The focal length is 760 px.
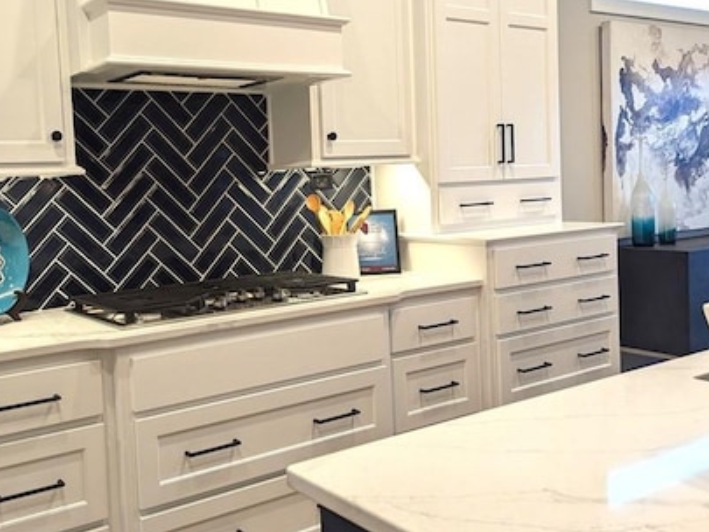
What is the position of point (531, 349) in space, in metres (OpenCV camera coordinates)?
(0.69, 0.33, 3.10)

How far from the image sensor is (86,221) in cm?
254

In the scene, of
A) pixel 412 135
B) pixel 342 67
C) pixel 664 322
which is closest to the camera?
pixel 342 67

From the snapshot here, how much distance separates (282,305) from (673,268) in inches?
82.7

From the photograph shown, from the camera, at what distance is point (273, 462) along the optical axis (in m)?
2.37

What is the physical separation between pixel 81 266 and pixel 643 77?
319 centimetres

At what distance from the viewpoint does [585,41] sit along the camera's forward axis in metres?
4.02

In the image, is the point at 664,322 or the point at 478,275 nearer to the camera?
the point at 478,275

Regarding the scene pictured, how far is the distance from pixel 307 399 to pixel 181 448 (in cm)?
44

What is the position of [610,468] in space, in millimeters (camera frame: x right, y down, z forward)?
(356, 283, 1122)

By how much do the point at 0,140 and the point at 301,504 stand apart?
1460mm

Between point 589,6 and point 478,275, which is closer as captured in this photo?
point 478,275

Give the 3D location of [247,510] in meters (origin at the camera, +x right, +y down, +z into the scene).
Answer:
(-0.33, 0.75, 2.34)

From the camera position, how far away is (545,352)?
3164 millimetres

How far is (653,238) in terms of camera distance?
3955mm

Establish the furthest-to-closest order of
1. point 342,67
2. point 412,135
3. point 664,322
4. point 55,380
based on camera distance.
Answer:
1. point 664,322
2. point 412,135
3. point 342,67
4. point 55,380

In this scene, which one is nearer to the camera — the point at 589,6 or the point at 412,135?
the point at 412,135

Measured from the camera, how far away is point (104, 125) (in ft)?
8.37

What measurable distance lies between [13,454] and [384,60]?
1959 mm

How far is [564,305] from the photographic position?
3.21m

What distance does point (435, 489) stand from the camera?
105 centimetres

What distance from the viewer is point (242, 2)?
7.81 feet

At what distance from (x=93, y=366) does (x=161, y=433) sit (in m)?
0.28
